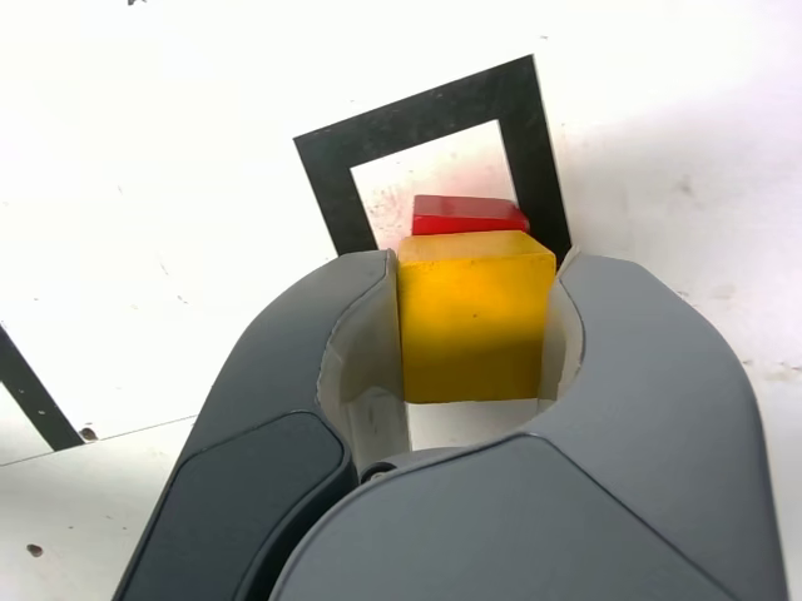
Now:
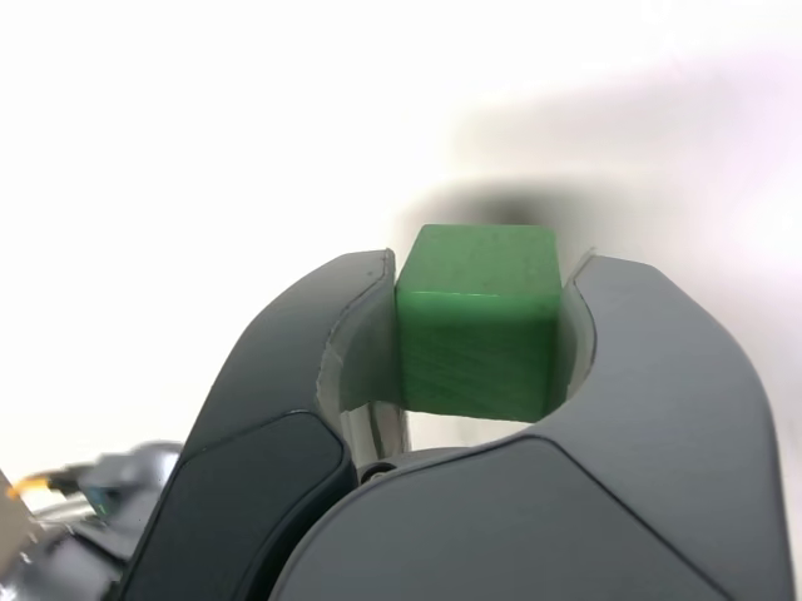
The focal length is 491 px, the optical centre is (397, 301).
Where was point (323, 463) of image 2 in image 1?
on the gripper
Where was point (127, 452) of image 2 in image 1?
out of view
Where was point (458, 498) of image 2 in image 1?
on the gripper
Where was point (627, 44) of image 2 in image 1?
out of view
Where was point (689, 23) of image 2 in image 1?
out of view
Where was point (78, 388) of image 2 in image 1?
out of view
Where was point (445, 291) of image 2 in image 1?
moved
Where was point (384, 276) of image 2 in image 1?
moved
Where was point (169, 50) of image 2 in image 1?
out of view
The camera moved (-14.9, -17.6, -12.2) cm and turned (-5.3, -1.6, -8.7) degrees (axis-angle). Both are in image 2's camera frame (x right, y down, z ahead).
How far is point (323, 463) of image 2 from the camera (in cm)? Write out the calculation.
In image 1: it moves with the camera, so can't triangulate
Depth ≈ 6.8 cm
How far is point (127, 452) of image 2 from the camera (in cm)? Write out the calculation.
In image 1: out of view, so can't triangulate
Depth ≈ 37.3 cm
